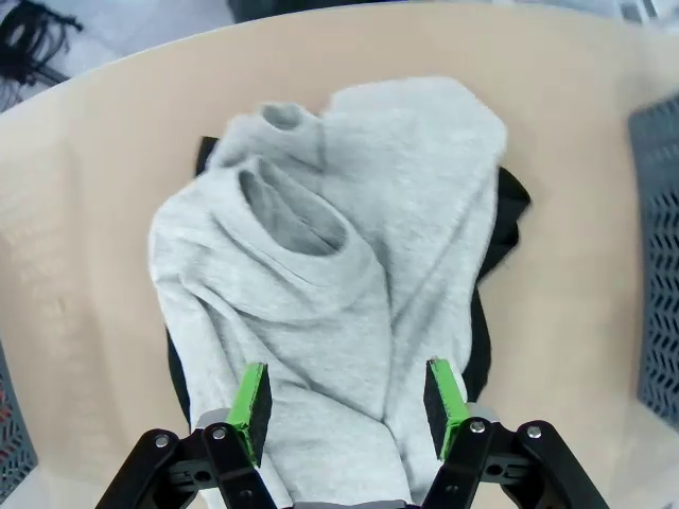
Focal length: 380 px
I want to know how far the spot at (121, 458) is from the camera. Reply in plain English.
Approximately 27.3 cm.
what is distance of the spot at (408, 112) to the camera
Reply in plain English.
20.5 cm.
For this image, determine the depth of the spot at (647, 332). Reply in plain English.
Its depth is about 26.3 cm.
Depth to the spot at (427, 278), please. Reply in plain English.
Around 21.1 cm.
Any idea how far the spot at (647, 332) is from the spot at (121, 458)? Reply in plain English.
49.1 cm
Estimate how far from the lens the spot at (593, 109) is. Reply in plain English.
Looks like 25.3 cm.
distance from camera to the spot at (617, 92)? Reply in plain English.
Looks like 25.2 cm.
